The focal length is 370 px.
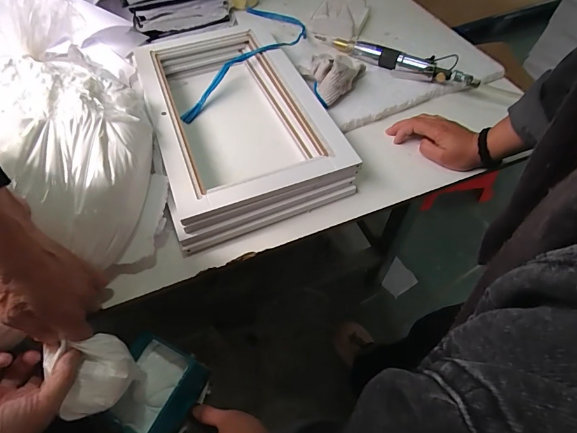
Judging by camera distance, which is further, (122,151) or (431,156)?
(431,156)

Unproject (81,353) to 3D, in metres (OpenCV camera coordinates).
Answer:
(-0.220, 0.145, 0.388)

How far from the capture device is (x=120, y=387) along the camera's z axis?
40.0cm

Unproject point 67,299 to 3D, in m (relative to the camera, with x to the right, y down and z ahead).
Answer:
(-0.222, 0.083, 0.366)

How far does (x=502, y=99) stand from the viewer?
666 millimetres

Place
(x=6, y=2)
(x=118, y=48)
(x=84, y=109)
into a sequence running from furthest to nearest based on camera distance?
(x=118, y=48), (x=6, y=2), (x=84, y=109)

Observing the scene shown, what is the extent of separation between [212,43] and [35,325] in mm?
581

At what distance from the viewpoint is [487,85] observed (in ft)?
2.196

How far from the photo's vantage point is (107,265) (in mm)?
444

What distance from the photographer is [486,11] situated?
2.359 meters

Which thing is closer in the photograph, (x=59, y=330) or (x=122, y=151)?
(x=59, y=330)

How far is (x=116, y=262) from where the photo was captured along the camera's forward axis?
1.488 feet

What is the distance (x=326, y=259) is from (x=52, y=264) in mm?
868

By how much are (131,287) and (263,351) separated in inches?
28.91

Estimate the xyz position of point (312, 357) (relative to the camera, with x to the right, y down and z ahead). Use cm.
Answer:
(7.0, 41.9, 108.7)

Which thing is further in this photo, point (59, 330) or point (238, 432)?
point (238, 432)

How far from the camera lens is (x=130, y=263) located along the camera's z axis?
47.2 cm

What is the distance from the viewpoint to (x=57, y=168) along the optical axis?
0.429 meters

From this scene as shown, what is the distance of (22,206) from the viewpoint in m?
0.354

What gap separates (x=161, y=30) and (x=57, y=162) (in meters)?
0.486

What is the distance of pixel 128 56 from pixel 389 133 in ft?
1.684

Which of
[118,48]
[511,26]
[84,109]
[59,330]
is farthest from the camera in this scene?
[511,26]

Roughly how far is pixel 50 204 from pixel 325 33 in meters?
0.625
